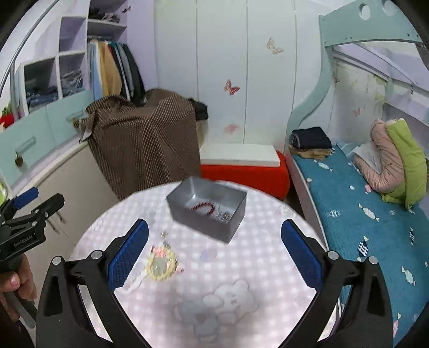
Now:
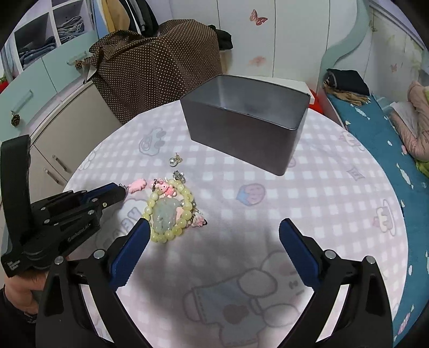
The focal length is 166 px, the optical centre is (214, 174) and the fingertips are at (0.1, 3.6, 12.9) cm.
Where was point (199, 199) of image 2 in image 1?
[179, 257]
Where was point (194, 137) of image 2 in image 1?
[175, 219]
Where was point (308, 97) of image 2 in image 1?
[245, 194]
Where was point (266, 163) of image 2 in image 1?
[217, 237]
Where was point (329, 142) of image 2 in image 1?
[265, 217]
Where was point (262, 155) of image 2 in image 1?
[214, 234]
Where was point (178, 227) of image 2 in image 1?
[167, 272]
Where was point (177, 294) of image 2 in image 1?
[169, 308]
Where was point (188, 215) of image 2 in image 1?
[173, 266]
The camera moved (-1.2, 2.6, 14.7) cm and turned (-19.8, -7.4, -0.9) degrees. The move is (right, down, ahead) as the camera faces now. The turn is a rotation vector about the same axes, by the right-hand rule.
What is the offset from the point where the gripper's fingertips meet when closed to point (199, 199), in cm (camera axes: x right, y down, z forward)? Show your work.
In image 1: (179, 257)
Lens distortion: too large to triangulate
Depth by eye ≈ 18.0 cm
Right of the camera = (x - centre x) · depth / focal length = (199 - 214) · 18.0 / 166 = -1.6 cm
Down from the camera = (y - centre y) · depth / focal length = (199 - 174) · 18.0 / 166 = 2.7 cm
From the fingertips = (right, down, depth) - fingertips = (-1.6, 2.7, 18.0) - (0.1, 3.6, 12.9) = (-1.7, -0.9, 5.1) cm
Between the fingers? no
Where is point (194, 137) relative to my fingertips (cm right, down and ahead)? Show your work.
In image 1: (175, 219)
Lens distortion: too large to triangulate
Depth by eye ≈ 23.2 cm
Right of the camera = (x - centre x) · depth / focal length = (194 - 214) · 23.2 / 166 = -2.8 cm
Down from the camera = (y - centre y) · depth / focal length = (137 - 174) · 23.2 / 166 = -5.2 cm
From the fingertips = (right, down, depth) - fingertips = (-2.8, -5.2, 23.2) - (0.1, 3.6, 12.9) = (-2.9, -8.8, 10.3) cm
Between the fingers? no
